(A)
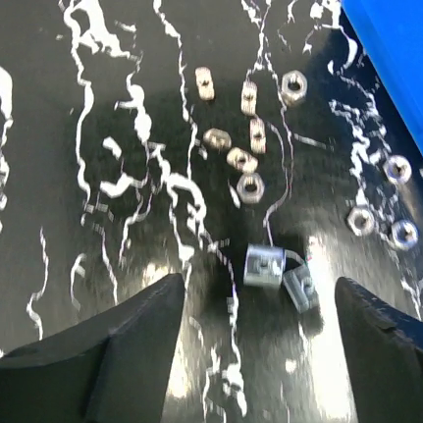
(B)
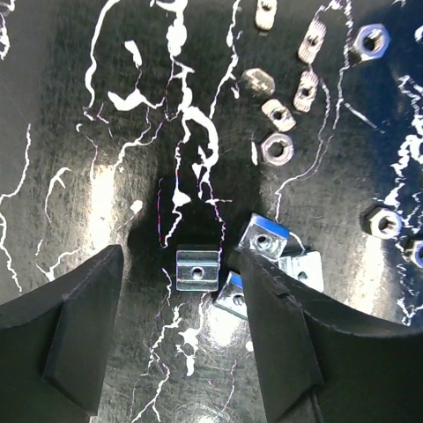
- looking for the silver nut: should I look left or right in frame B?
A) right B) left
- A
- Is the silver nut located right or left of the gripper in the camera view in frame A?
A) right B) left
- A
